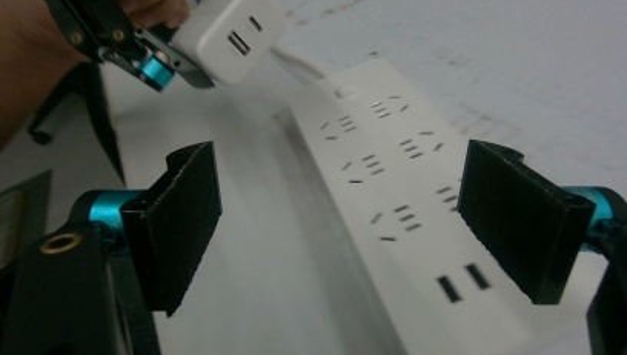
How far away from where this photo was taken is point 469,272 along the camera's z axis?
0.148 meters

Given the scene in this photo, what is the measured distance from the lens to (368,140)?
21.5 centimetres

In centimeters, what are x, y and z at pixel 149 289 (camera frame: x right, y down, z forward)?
(-3.7, 2.5, 7.5)

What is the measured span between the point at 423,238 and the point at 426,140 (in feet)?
0.223

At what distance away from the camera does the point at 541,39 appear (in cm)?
28.5

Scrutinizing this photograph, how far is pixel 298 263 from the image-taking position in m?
0.204

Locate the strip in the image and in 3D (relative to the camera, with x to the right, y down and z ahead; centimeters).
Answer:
(403, 209), at (4.8, 1.7, 17.7)

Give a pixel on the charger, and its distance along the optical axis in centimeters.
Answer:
(234, 31), 15.9 centimeters

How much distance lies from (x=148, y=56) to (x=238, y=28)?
0.174 ft

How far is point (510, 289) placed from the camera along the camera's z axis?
14.0 centimetres

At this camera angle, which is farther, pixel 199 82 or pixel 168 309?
pixel 199 82

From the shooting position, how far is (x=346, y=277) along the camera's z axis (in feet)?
0.629

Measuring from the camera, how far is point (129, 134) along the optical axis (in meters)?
0.339

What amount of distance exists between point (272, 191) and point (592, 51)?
0.273 m

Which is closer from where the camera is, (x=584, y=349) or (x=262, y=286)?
(x=584, y=349)

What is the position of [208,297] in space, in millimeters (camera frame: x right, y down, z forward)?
(-64, 73, 203)

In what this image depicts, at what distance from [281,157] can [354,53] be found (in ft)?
0.485

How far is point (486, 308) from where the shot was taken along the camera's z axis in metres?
0.138

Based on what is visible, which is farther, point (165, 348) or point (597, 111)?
point (597, 111)
